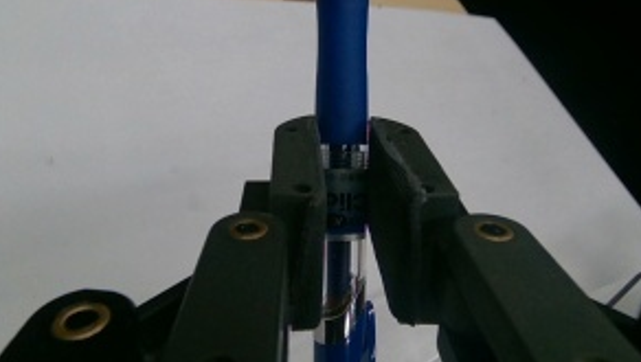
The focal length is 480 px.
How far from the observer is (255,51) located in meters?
0.303

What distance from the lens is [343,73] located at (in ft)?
0.320

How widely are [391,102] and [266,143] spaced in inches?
4.81

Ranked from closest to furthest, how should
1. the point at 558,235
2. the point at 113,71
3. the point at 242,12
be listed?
the point at 113,71 < the point at 242,12 < the point at 558,235

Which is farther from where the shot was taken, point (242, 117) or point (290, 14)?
point (290, 14)

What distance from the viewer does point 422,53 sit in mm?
409

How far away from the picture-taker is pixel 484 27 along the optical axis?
20.09 inches

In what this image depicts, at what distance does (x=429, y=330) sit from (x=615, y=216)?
0.923ft

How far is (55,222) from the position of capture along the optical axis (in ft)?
0.626

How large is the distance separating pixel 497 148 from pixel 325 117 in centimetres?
32.6

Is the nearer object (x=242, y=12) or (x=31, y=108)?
(x=31, y=108)

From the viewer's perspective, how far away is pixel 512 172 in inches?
15.13

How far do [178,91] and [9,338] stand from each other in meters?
0.142

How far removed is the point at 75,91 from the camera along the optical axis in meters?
0.225

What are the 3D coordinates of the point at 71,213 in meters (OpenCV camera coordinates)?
(-0.104, 0.014, 0.195)

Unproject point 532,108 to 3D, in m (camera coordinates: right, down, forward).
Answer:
(0.207, -0.071, 0.465)

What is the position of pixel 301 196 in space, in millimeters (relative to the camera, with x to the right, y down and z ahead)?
(-3, 2, 79)

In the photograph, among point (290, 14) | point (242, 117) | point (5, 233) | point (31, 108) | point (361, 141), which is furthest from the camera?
point (290, 14)

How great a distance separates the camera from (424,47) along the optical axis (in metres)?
0.417

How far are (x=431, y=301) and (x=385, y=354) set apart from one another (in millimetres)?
167

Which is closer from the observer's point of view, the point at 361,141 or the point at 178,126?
the point at 361,141

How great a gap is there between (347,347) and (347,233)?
0.076 ft

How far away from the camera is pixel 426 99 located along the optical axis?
0.375m
